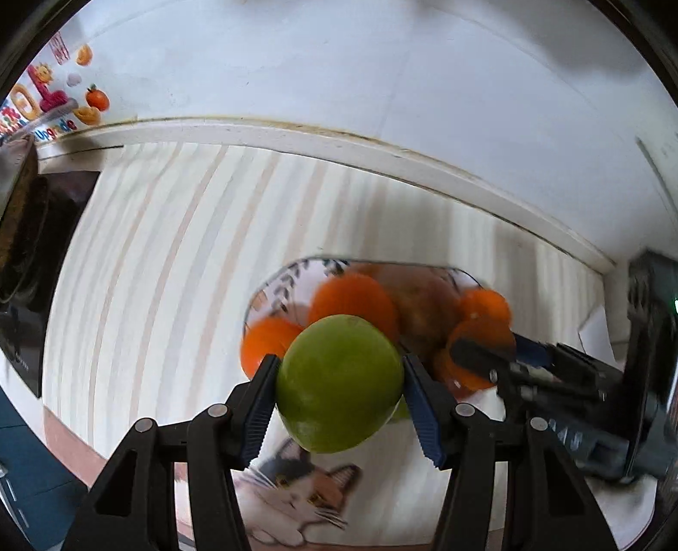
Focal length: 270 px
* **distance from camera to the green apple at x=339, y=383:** 9.0 centimeters
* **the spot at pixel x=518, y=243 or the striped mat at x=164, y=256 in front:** the striped mat at x=164, y=256
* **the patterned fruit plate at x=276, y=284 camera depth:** 24.8 centimeters
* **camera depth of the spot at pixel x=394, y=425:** 24.5 centimeters
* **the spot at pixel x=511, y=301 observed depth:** 30.4 centimeters
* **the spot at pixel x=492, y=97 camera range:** 18.2 centimeters
